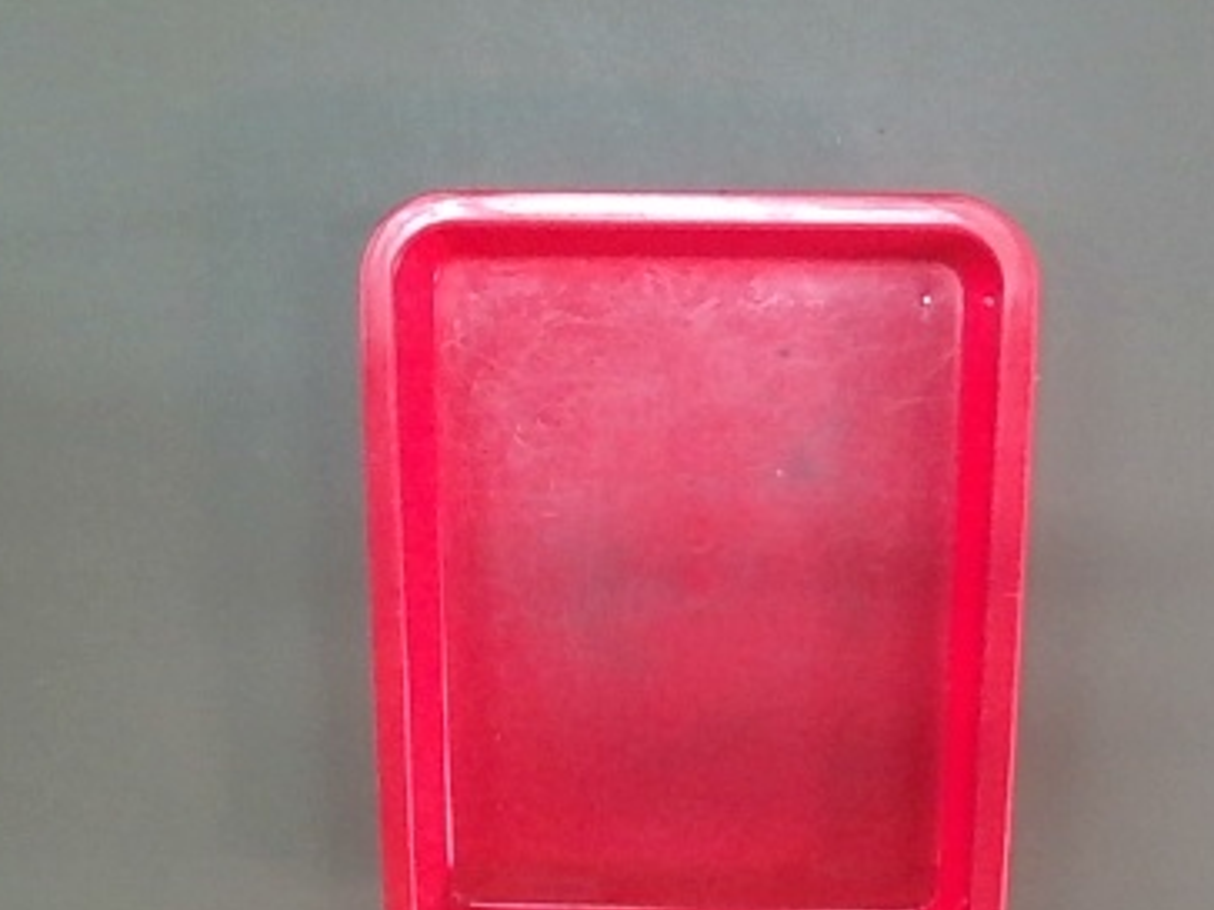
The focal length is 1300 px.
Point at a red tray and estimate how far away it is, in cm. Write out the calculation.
Position in the image: (702, 441)
Edge pixels: (375, 591), (1018, 591)
Size in pixels = 1018 - 375 = 643 px
True size ~ 26.1 cm
Depth = focal length * true size / size in pixels = 1300 * 26.1 / 643 = 52.8 cm
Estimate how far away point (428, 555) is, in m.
0.542
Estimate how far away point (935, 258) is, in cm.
51.8
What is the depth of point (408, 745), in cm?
54.1
